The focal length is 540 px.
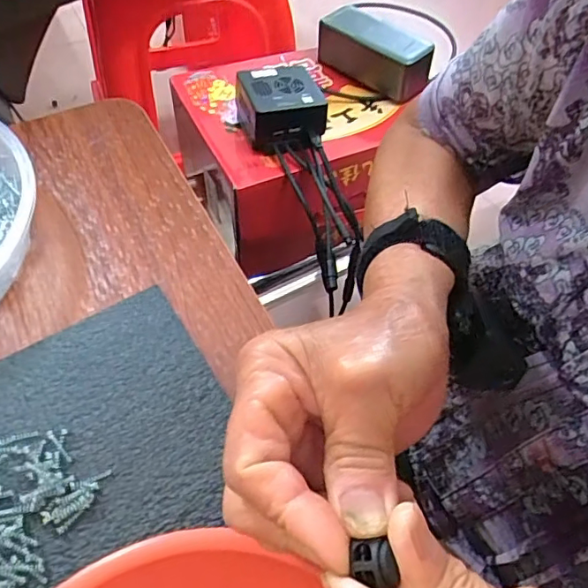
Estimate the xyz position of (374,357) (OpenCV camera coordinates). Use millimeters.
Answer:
(28, 22, 187)

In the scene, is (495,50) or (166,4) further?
(166,4)

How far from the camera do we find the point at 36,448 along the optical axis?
10.62 inches

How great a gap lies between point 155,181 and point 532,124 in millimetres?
259

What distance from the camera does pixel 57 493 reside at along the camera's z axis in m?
0.26

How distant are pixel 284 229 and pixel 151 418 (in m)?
0.33

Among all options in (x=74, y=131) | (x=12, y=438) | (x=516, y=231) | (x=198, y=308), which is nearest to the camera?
(x=12, y=438)

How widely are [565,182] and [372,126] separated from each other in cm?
32.8

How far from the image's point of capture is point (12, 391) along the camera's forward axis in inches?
11.47

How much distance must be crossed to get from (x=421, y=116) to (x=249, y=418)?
23.5 centimetres

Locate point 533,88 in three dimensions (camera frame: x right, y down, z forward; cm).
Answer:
(12.0, -10.2, 26.9)

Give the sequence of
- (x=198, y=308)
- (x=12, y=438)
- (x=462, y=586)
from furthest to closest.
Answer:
(x=198, y=308), (x=12, y=438), (x=462, y=586)

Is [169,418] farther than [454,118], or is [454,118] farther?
[454,118]

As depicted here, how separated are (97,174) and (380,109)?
324mm

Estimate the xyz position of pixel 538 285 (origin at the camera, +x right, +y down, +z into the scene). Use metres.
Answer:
(0.129, -0.004, 0.284)

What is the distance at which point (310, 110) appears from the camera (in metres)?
0.51

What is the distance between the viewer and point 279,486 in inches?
6.92

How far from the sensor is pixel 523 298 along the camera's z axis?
29.7 cm

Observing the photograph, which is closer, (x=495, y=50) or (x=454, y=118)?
(x=495, y=50)

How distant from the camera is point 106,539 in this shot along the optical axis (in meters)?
0.25

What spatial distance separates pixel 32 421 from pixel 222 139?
35.4 cm

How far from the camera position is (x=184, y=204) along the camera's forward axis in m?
0.39

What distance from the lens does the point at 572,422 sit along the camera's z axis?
0.950 feet
